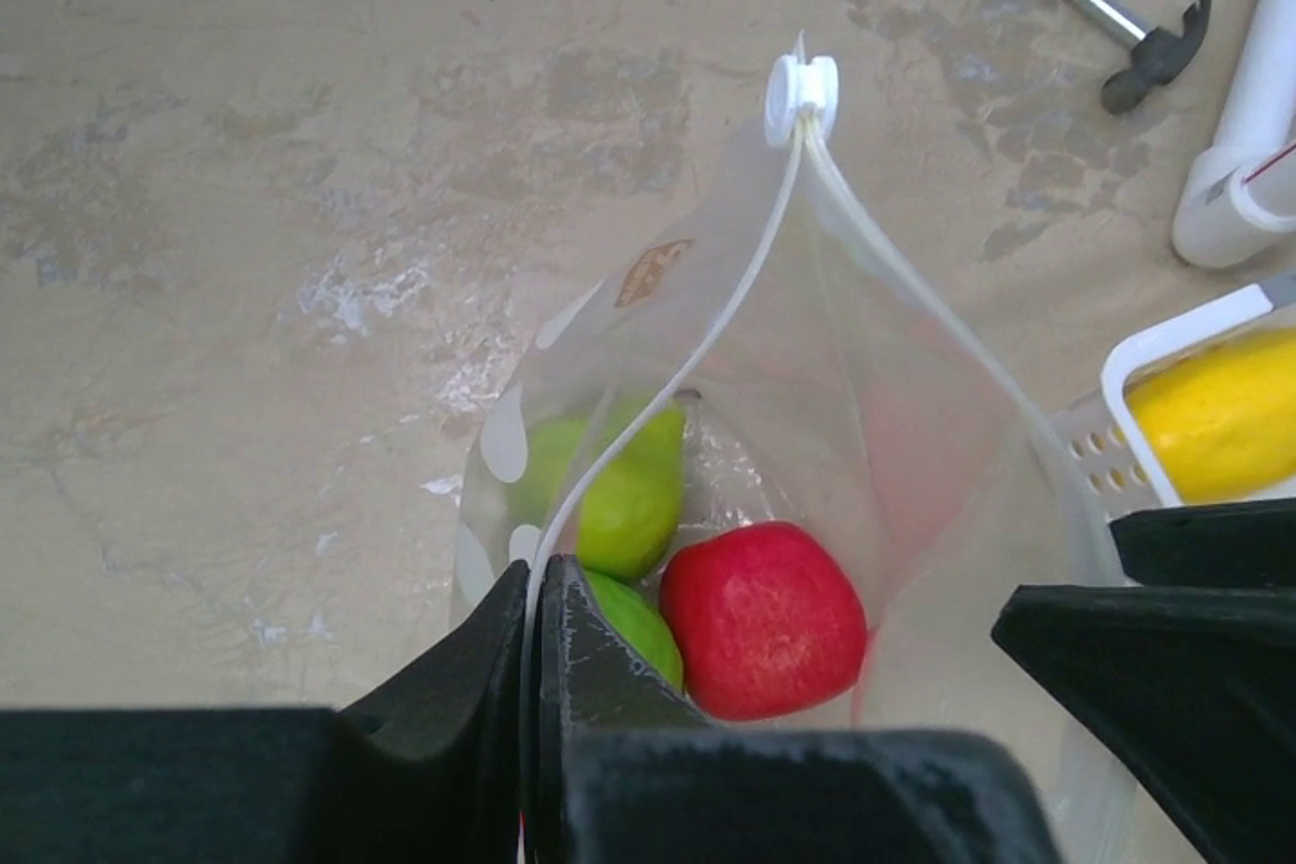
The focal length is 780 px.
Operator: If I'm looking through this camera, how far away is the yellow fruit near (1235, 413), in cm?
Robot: Maybe 27.0cm.
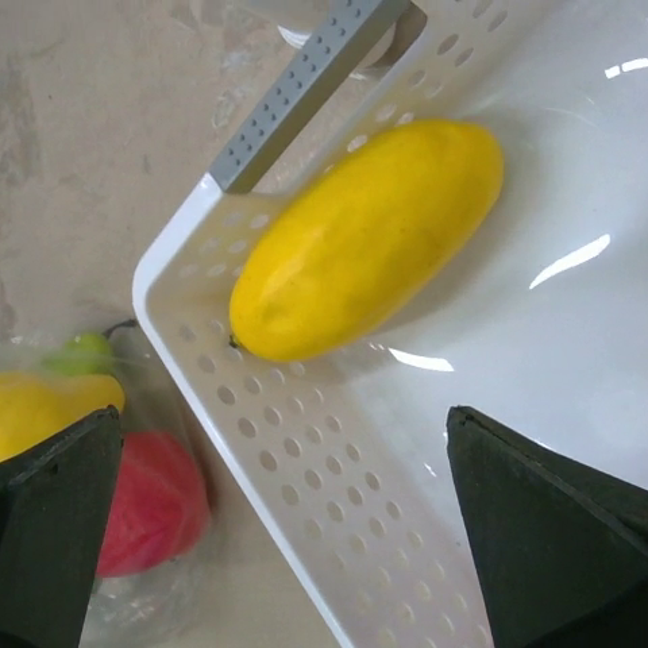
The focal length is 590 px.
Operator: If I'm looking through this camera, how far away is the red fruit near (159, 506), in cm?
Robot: Maybe 28.8cm.
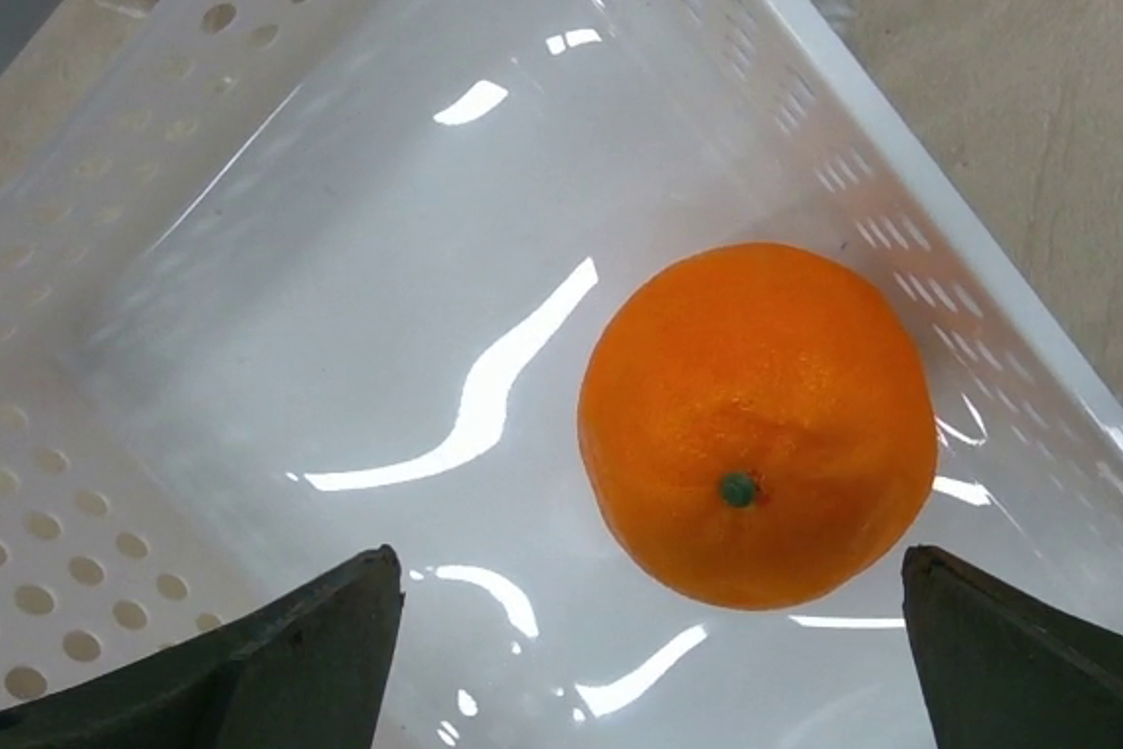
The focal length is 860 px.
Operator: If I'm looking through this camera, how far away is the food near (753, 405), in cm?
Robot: Maybe 14.9cm.
